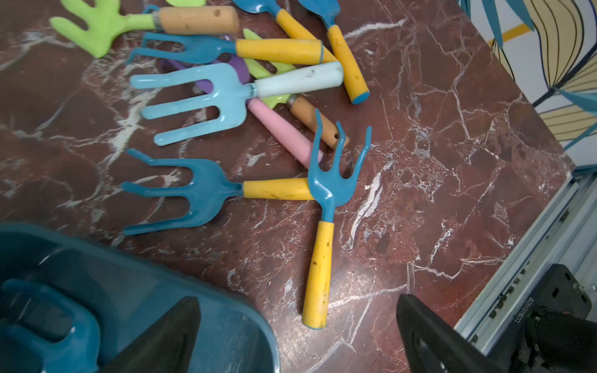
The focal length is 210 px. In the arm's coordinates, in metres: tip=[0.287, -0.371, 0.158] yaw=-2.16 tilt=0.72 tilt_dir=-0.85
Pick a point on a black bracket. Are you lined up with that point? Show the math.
Black bracket: pixel (522, 311)
Where the gripper would land if lowered vertically: (268, 263)
Gap right in the image ≈ 0.348 m
Gap up in the image ≈ -0.067 m
Image right, in the arm's axes = (cos(yaw), sin(yaw)) = (cos(-2.16), sin(-2.16)) = (-0.556, -0.831)
Image up, in the arm's axes = (-sin(yaw), cos(yaw)) = (0.831, -0.556)
Move = gap right × image right + gap up × image up = 0.348 × (-0.556, -0.831) + (-0.067) × (0.831, -0.556) = (-0.249, -0.252) m
Target = tip + move = (0.287, -0.371) + (-0.249, -0.252) = (0.038, -0.623) m
Distance to move = √((-0.249)² + (-0.252)²) = 0.354 m
Lined up (within 0.02 m)? 0.354 ≥ 0.02, so no
